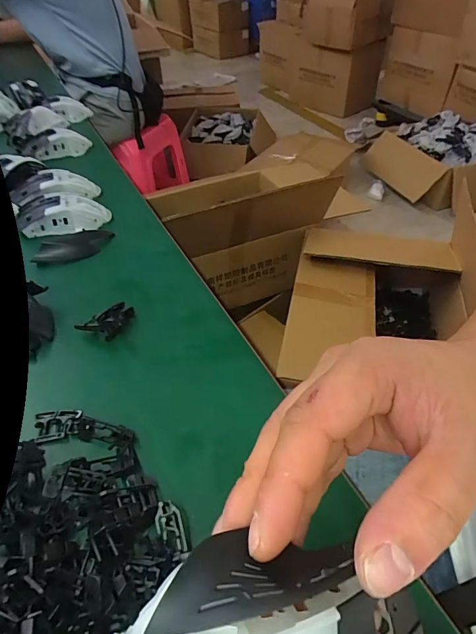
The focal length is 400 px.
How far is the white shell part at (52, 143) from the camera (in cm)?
66.5
